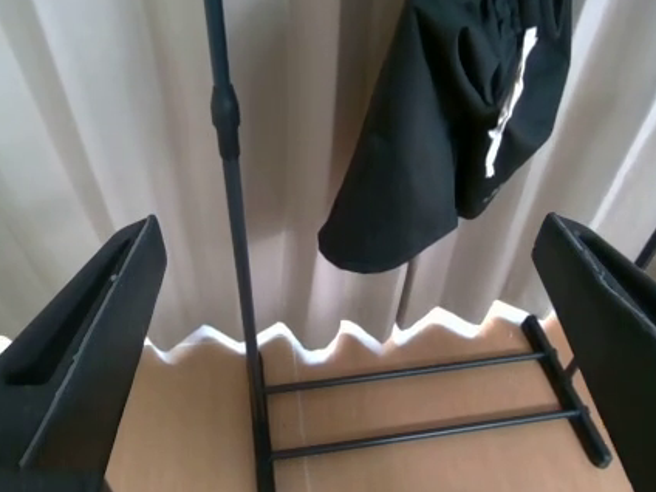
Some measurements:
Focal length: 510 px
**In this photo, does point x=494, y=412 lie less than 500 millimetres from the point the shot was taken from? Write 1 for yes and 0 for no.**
0

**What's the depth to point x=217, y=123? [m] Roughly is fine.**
0.60 metres

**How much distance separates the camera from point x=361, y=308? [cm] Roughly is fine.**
127 centimetres

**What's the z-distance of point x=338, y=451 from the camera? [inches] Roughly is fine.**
44 inches

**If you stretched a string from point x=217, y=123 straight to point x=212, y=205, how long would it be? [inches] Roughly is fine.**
17 inches

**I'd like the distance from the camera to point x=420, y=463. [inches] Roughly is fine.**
44 inches

